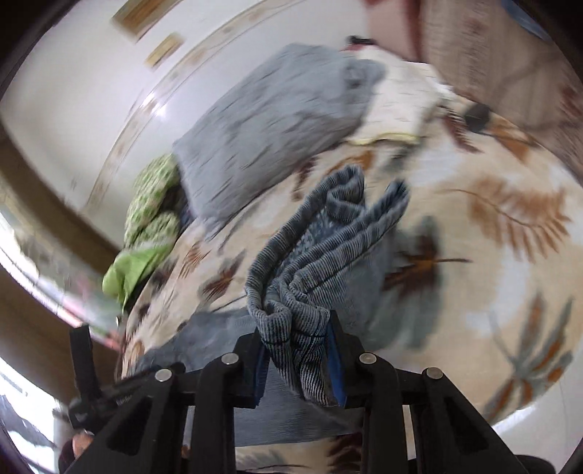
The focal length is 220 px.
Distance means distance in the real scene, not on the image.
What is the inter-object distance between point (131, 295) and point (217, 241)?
47.7cm

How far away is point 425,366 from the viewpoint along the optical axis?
0.517ft

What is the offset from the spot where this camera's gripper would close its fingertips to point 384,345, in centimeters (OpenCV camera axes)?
(8.5, 5.1, 6.4)

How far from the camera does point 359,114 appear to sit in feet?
1.321

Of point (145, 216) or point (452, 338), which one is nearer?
point (452, 338)

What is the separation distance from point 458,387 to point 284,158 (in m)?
0.521

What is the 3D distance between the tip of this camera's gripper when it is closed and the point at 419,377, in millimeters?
79

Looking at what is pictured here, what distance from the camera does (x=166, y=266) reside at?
701 millimetres

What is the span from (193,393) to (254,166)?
516 mm

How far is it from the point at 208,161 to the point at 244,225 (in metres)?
0.229

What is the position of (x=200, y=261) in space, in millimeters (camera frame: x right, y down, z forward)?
(-273, 15, 600)

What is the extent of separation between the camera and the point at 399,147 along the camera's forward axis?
354mm

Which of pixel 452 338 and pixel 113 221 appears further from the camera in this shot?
pixel 113 221

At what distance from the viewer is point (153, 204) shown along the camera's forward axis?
0.665 m

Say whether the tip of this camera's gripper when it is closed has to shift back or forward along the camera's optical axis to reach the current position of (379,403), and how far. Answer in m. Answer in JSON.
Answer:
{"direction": "back", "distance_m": 0.076}

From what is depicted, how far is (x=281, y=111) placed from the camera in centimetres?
44.7

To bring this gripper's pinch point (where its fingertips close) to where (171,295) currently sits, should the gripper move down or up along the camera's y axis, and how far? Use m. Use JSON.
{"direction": "down", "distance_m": 0.085}

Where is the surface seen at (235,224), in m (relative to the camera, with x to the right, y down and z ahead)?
(-0.166, -0.087, 0.593)

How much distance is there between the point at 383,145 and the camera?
39.0cm

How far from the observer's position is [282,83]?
449 millimetres

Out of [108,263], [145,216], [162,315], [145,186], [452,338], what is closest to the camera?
[452,338]

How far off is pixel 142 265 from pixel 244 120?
0.586m

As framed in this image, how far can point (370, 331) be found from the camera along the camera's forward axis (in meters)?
0.209

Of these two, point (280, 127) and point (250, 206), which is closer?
point (280, 127)

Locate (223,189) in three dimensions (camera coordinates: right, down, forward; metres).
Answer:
(-0.187, -0.174, 0.540)

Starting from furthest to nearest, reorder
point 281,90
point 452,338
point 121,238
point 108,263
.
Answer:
1. point 121,238
2. point 108,263
3. point 281,90
4. point 452,338

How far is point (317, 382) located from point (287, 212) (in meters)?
0.389
